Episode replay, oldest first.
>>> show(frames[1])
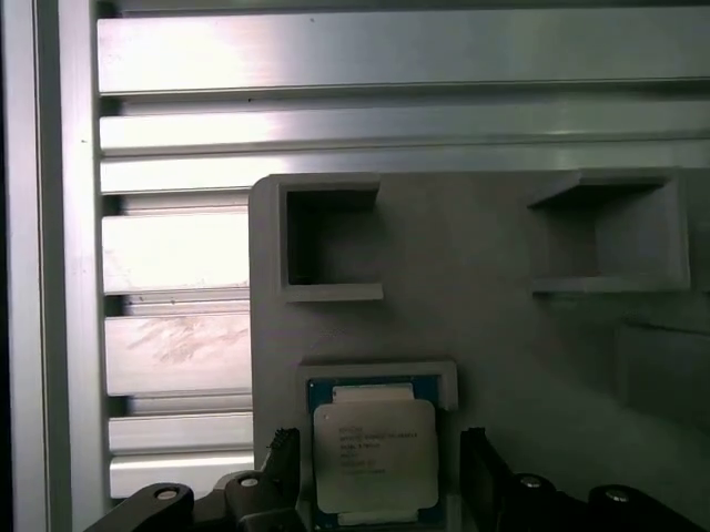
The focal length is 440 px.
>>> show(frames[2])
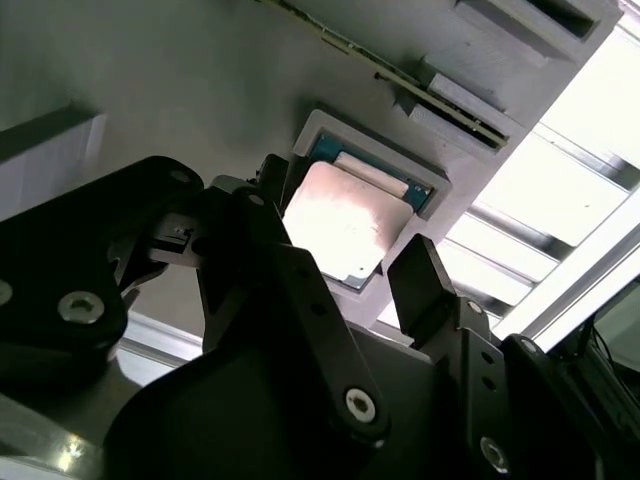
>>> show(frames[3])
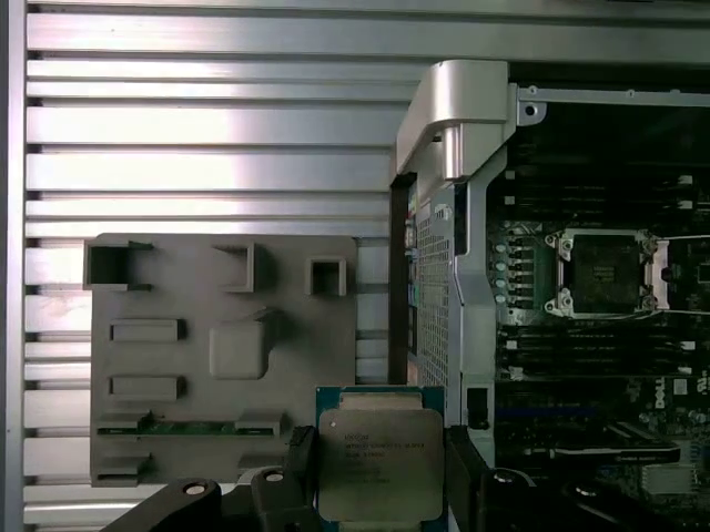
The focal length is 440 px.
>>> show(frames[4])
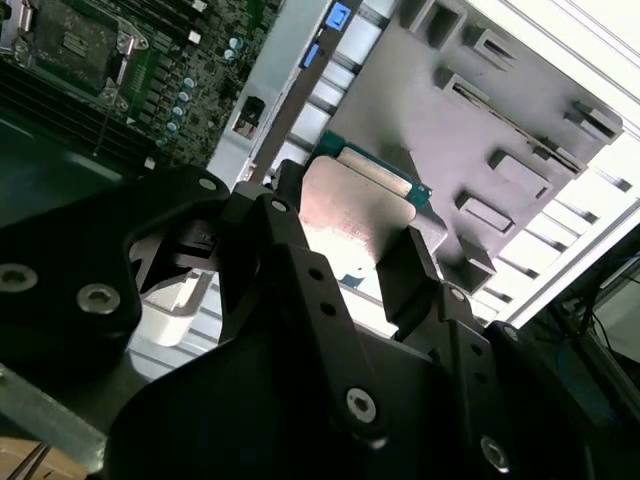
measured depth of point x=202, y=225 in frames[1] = 7 inches
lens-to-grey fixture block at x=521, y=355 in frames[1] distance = 7 inches
